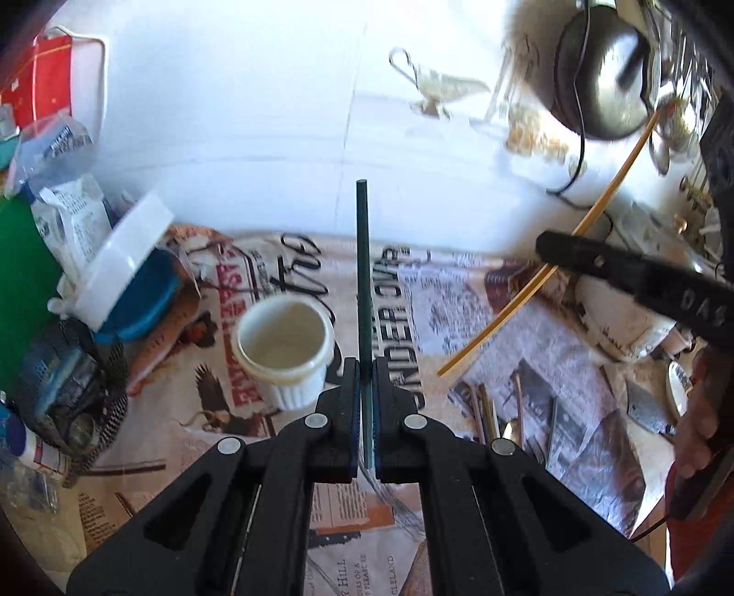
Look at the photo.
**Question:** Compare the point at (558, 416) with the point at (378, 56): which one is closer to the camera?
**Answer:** the point at (378, 56)

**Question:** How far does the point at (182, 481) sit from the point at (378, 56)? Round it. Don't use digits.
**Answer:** thirty-seven centimetres

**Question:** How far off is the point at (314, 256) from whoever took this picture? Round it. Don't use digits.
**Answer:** forty-one centimetres

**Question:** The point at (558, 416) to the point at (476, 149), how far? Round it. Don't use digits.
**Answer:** forty centimetres

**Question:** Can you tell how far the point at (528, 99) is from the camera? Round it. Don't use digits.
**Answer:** twenty-seven centimetres

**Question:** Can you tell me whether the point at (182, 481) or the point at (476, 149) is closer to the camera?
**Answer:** the point at (182, 481)

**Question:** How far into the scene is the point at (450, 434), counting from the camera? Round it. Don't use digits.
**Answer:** seven centimetres

